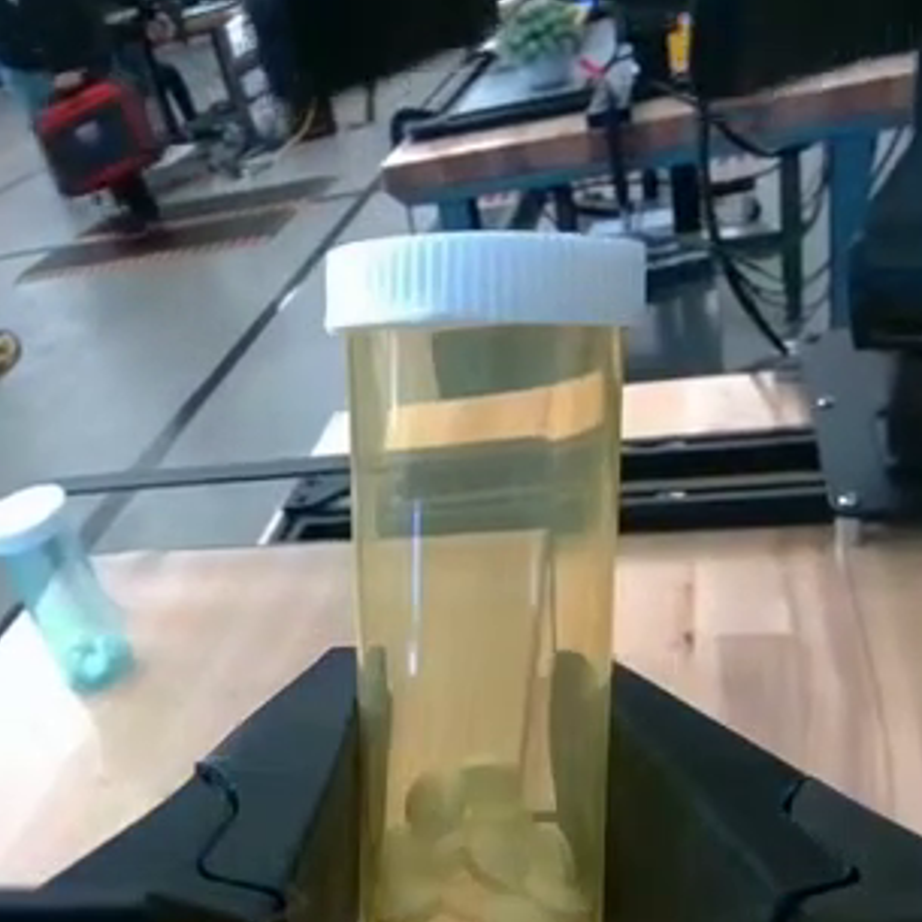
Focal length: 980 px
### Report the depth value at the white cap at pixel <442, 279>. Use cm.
7.9

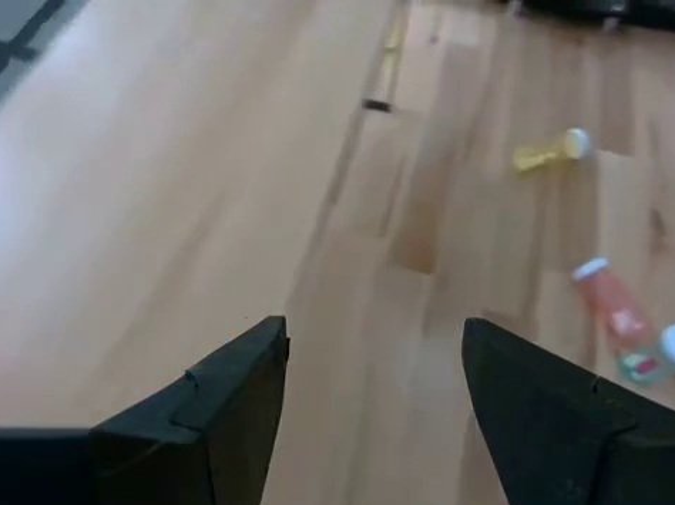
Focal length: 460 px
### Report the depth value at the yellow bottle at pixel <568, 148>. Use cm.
43.2

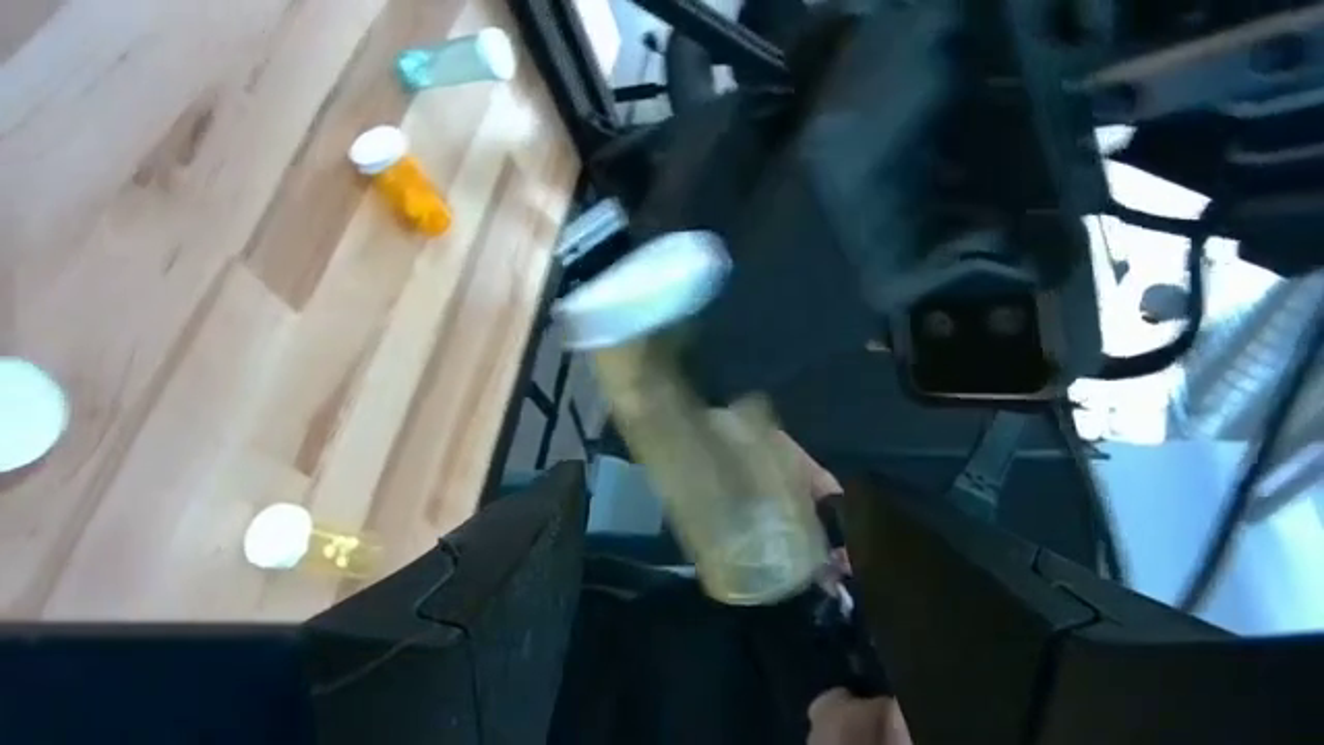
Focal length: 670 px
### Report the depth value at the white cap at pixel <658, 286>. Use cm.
10.3

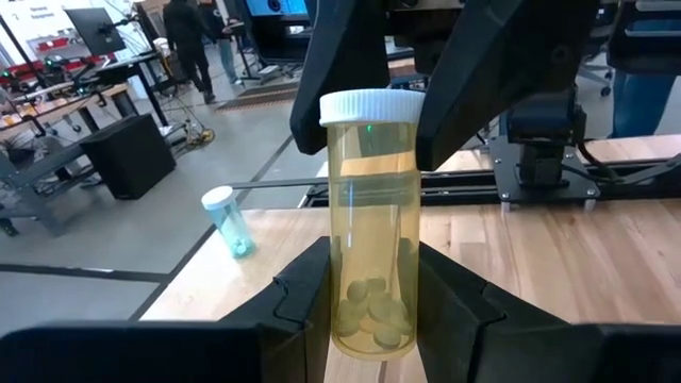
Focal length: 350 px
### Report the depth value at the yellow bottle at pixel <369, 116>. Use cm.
7.7

